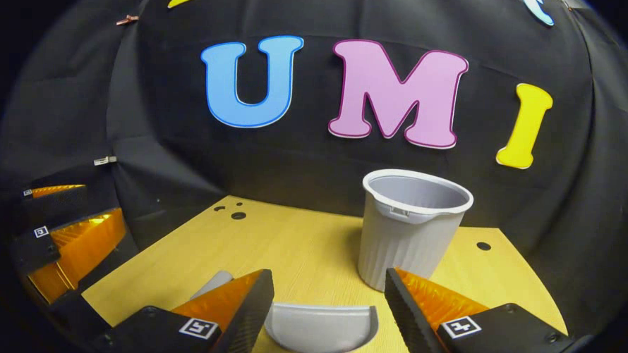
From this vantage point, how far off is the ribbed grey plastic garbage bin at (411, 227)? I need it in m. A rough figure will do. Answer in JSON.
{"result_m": 0.32}
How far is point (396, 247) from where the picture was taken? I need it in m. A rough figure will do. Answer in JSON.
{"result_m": 0.34}
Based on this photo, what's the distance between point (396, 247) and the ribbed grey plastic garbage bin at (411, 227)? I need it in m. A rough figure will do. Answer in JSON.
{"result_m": 0.06}
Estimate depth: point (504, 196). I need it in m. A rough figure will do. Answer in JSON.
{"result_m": 0.53}
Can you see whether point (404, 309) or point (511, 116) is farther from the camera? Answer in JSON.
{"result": "point (511, 116)"}
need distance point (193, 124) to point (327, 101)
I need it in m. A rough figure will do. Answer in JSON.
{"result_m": 0.44}
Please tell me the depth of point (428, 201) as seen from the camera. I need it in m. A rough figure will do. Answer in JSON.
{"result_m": 0.45}
